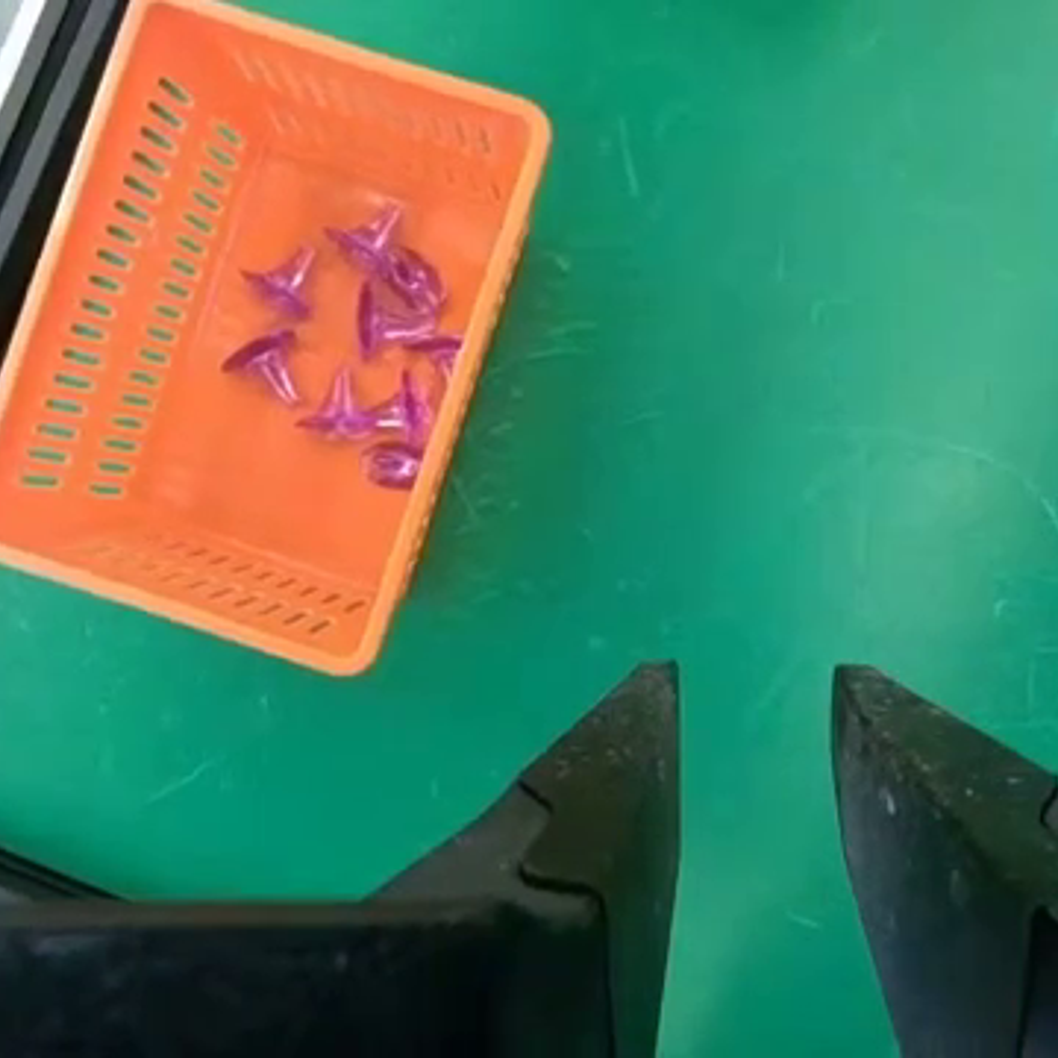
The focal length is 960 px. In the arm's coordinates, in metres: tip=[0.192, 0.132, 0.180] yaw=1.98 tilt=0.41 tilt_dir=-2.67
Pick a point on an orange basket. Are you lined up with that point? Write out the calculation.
Orange basket: at (74, 383)
Spot straight below the gripper: (725, 635)
Gap right in the image ~ -0.178 m
Gap up in the image ~ 0.070 m
Image right, in the arm's axes = (cos(yaw), sin(yaw)) = (cos(1.98), sin(1.98)) = (-0.398, 0.917)
Image up, in the arm's axes = (-sin(yaw), cos(yaw)) = (-0.917, -0.398)
Move = gap right * image right + gap up * image up = -0.178 * (-0.398, 0.917) + 0.070 * (-0.917, -0.398) = (0.007, -0.191) m
New position = tip + move = (0.192, 0.132) + (0.007, -0.191) = (0.199, -0.059) m
Distance to move = sqrt(0.007**2 + (-0.191)**2) = 0.191 m
Lined up (within 0.02 m)? 0.191 >= 0.02, so no
